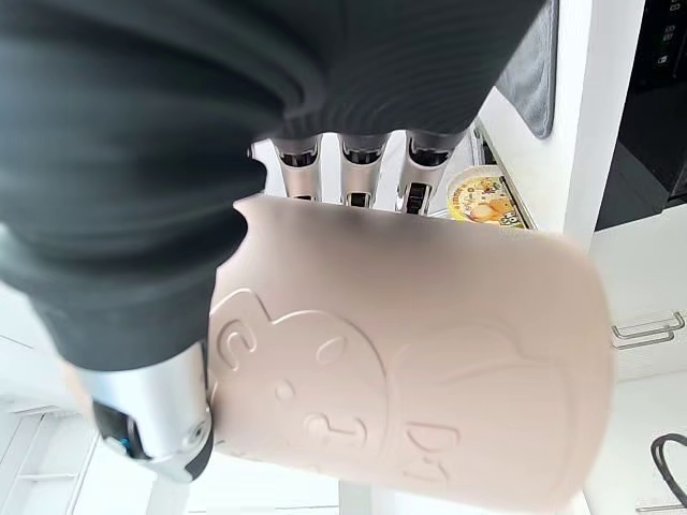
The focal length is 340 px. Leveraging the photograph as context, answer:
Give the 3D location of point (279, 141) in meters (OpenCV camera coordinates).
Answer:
(-0.015, -0.045, 0.113)

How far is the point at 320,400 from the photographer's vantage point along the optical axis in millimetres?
103

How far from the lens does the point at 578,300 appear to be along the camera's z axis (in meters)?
0.110

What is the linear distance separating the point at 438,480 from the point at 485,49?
4.92 inches

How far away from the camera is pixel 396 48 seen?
0.198 ft

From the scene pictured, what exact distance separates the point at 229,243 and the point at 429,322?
0.227 ft

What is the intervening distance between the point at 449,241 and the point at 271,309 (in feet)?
0.204

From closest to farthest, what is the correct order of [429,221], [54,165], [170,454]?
[54,165] < [170,454] < [429,221]

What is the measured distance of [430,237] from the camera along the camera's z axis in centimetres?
11.3

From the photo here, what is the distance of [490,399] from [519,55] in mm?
428

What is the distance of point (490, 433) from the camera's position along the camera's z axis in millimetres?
109

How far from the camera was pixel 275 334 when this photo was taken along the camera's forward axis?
0.100 meters

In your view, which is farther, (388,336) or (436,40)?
(388,336)

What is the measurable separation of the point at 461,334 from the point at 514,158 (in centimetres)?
51.9

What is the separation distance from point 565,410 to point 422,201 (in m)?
0.085

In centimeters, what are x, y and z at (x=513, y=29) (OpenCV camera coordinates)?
(3.5, -4.5, 6.2)

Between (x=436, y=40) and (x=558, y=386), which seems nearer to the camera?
(x=436, y=40)

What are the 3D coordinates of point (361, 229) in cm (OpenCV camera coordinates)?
(1.2, -1.5, 11.0)

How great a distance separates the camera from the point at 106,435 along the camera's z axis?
0.081 meters

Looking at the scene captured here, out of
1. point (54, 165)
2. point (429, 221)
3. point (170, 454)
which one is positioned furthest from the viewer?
point (429, 221)

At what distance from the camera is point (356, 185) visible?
0.453ft

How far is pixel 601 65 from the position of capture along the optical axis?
0.246m

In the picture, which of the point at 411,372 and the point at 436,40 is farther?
the point at 411,372
